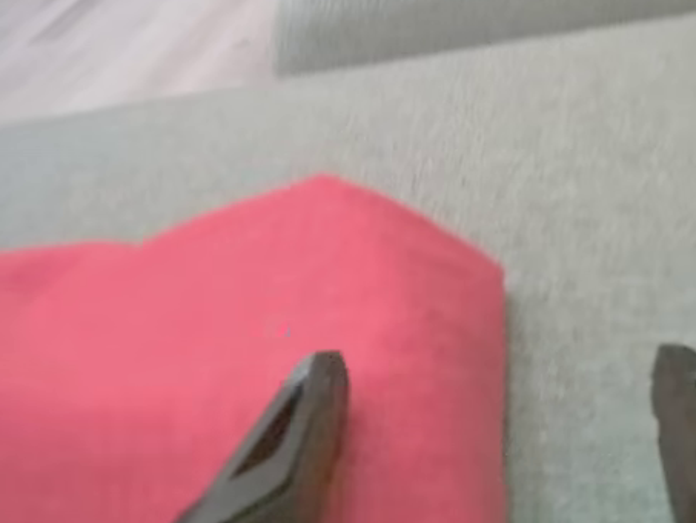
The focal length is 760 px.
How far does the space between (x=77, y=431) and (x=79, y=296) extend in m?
0.05

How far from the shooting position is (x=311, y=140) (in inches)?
10.58

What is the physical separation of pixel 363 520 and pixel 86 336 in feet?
0.23

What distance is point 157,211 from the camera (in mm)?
255

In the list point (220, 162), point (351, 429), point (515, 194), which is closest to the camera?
point (351, 429)

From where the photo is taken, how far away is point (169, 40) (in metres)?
1.53

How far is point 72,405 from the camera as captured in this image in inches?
4.90

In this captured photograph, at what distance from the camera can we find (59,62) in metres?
1.61

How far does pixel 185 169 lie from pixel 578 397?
0.18 metres

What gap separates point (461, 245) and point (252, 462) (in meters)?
0.08

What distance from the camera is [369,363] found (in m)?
0.12

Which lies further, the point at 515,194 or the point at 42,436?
the point at 515,194

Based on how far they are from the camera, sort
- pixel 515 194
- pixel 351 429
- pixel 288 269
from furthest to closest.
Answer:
pixel 515 194
pixel 288 269
pixel 351 429

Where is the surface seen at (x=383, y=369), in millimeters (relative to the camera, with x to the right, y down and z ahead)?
(6, 17, 119)

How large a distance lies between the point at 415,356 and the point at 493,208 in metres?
0.09

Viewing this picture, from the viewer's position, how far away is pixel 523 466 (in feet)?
0.44

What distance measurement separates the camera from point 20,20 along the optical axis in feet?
6.24

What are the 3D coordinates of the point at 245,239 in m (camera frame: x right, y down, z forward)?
(-0.019, -0.004, 0.150)

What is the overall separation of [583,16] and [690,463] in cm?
41.9

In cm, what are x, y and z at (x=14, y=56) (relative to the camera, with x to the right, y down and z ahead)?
(-67.2, -41.8, 172.1)

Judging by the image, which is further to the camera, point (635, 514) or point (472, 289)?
point (472, 289)

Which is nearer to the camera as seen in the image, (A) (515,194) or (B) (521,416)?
(B) (521,416)

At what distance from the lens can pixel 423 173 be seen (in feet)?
0.74
